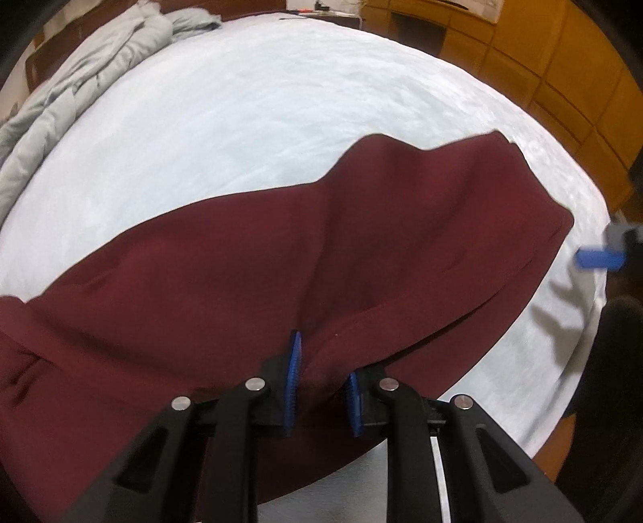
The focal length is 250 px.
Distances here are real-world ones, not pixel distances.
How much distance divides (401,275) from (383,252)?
20mm

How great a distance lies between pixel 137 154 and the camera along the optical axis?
26.7cm

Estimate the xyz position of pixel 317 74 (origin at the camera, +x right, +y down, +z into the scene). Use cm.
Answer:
(-0.5, -39.8, 36.8)

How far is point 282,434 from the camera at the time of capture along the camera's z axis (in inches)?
2.58

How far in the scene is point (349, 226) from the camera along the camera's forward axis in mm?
174

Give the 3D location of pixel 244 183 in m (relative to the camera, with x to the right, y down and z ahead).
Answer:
(-0.079, -0.096, 0.237)

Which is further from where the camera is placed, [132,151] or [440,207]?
[132,151]

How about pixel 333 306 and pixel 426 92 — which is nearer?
pixel 333 306

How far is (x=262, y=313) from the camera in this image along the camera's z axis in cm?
15.5

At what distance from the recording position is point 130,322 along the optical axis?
0.148 meters

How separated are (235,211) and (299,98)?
0.273 metres

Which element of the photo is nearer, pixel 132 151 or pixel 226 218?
pixel 226 218

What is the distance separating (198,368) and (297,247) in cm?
11.0

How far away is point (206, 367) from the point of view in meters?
0.144

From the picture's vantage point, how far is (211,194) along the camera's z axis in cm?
23.0

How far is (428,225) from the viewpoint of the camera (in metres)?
0.173

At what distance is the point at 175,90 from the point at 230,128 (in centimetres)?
30.8

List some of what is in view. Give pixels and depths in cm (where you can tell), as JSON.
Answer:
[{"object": "grey duvet", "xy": [80, 77]}, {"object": "pale blue-white sheet", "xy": [261, 121], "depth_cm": 29.1}]
